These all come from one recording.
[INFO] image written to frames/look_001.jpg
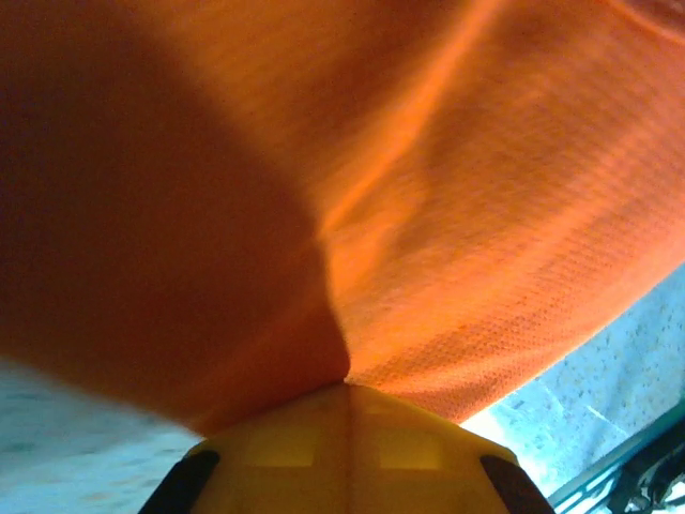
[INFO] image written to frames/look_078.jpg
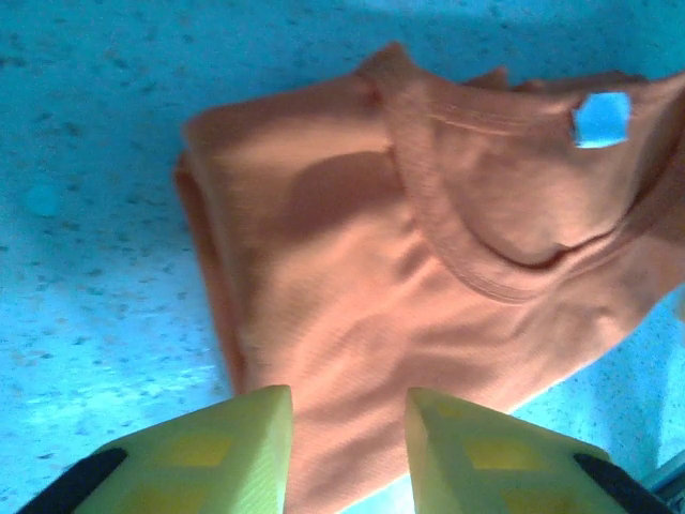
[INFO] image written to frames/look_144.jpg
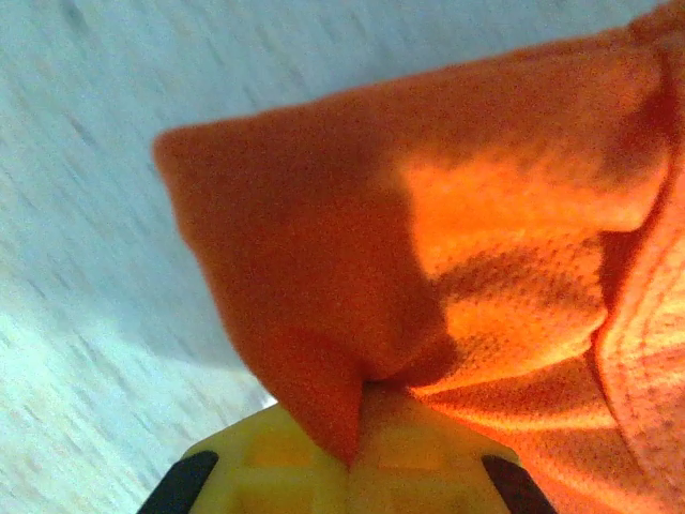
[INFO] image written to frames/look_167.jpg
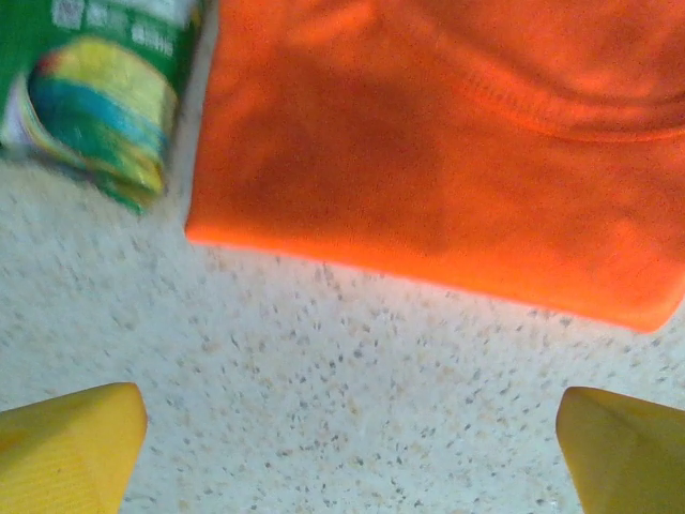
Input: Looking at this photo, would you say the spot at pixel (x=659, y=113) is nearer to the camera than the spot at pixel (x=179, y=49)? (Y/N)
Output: Y.
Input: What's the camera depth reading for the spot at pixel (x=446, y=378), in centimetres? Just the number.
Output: 18.4
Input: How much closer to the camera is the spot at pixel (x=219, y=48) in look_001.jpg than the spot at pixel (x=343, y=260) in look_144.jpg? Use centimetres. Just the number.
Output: 2.3
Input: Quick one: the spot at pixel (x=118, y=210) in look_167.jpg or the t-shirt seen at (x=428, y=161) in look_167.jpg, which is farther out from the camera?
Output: spot at pixel (x=118, y=210) in look_167.jpg
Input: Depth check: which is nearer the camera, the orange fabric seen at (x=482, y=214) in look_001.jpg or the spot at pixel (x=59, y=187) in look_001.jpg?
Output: spot at pixel (x=59, y=187) in look_001.jpg
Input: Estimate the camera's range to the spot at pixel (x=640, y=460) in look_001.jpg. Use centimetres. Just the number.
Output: 28.6
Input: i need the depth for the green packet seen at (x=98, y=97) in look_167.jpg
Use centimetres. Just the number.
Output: 17.4
